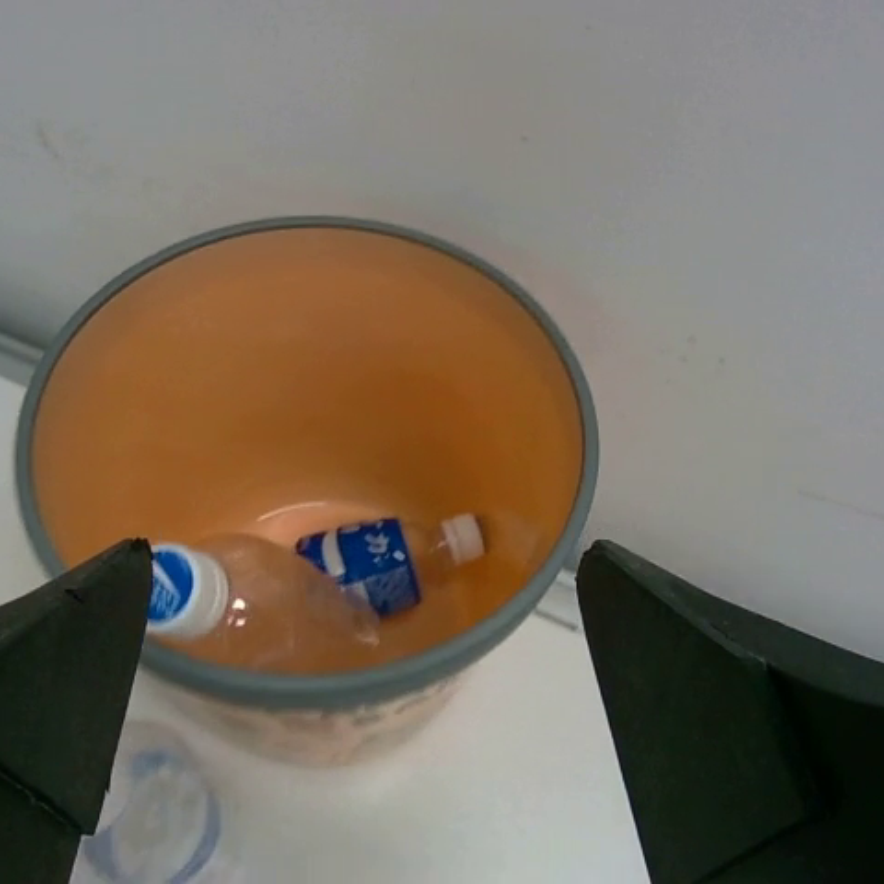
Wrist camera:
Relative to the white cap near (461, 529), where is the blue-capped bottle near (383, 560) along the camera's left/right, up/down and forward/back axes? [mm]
50 mm to the left, 17 mm down, 23 mm back

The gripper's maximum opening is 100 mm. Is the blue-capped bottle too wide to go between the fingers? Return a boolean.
false

